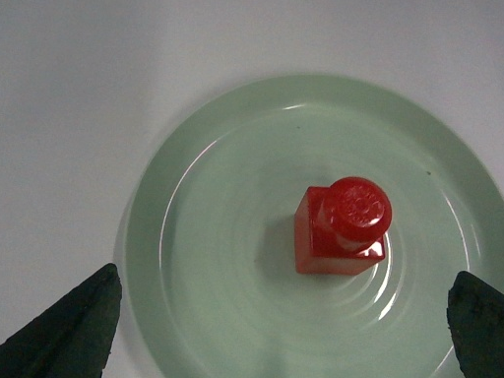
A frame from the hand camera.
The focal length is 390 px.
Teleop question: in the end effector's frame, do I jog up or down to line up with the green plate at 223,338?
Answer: down
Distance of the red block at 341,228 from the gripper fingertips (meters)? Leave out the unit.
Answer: 0.052
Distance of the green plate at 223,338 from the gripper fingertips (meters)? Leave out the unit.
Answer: 0.090
